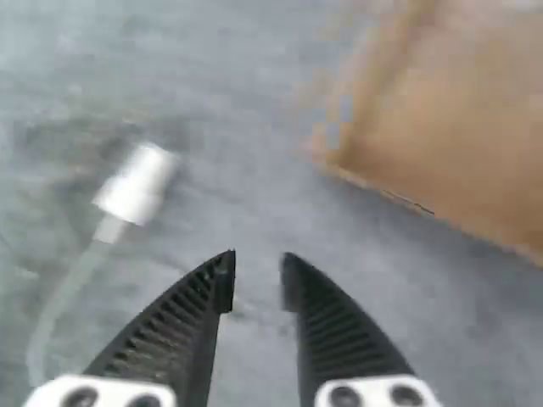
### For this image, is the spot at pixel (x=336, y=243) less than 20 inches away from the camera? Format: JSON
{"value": true}

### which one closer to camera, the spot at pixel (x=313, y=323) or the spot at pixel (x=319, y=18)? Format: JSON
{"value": "spot at pixel (x=313, y=323)"}

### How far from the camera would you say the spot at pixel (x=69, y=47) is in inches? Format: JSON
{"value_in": 8.7}

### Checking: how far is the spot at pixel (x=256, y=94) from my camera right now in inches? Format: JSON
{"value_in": 8.8}

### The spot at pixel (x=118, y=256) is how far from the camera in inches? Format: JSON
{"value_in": 8.8}

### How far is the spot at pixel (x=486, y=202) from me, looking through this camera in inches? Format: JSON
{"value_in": 9.2}

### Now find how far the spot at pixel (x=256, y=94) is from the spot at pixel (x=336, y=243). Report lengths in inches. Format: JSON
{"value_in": 3.9}

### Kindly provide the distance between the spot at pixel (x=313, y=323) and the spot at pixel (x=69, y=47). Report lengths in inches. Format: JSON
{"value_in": 8.5}

